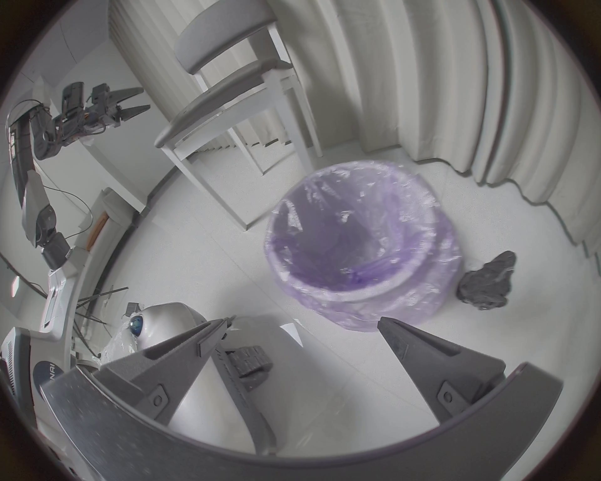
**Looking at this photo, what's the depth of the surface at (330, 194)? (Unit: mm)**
About 264 millimetres.

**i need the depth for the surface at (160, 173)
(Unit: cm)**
About 191 centimetres.

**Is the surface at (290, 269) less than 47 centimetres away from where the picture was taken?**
Yes.

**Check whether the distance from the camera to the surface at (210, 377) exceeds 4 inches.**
Yes.

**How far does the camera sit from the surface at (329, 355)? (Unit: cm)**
About 31 centimetres.

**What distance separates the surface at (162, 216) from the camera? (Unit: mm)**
About 1238 millimetres.

